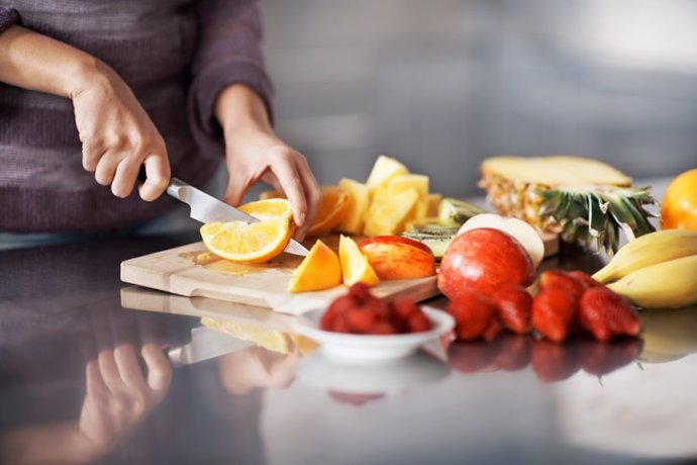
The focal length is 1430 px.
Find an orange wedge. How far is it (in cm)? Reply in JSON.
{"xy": [252, 234], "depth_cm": 131.9}
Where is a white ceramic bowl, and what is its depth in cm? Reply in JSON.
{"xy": [371, 343], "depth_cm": 104.5}
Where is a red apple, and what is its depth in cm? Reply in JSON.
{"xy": [484, 264], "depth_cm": 120.1}
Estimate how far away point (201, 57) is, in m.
1.565
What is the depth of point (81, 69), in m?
1.325
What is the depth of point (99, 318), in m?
1.208
